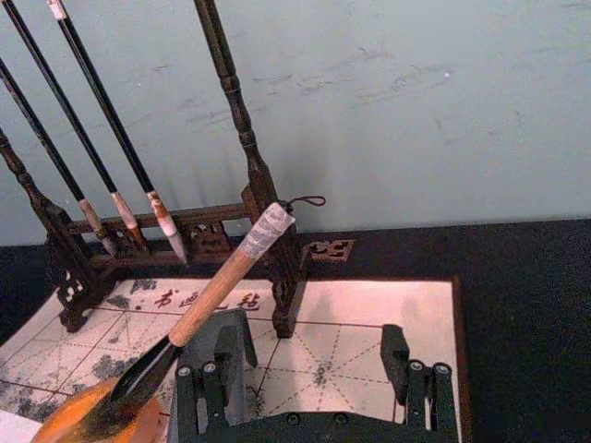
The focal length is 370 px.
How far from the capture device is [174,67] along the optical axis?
383 millimetres

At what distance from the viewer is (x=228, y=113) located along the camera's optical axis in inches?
15.58

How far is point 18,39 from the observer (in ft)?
1.379

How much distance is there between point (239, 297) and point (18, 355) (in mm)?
257

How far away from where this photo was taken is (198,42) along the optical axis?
360 millimetres

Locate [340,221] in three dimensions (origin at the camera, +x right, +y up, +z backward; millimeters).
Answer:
(55, 1, -430)

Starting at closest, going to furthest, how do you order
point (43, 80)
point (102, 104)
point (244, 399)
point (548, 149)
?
point (244, 399) < point (102, 104) < point (548, 149) < point (43, 80)

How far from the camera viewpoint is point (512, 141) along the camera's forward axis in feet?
1.077

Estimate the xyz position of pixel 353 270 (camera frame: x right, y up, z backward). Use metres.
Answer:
(0.060, -0.049, -0.365)

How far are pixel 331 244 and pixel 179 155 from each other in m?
0.214

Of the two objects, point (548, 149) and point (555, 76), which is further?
point (548, 149)

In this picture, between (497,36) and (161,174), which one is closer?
(497,36)

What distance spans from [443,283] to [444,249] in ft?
0.176

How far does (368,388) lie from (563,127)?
0.899ft

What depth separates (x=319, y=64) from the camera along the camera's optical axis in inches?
13.27

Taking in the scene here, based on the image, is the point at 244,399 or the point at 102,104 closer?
the point at 244,399

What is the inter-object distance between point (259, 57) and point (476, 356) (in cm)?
31.6

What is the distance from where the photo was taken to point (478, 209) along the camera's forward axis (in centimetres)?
37.3

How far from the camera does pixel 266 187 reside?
28.9cm

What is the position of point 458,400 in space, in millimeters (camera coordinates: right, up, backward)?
(106, -115, -231)

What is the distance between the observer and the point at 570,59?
28.3 centimetres

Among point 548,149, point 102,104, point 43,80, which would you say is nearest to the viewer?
point 102,104

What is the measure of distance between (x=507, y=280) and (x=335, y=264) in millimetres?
156
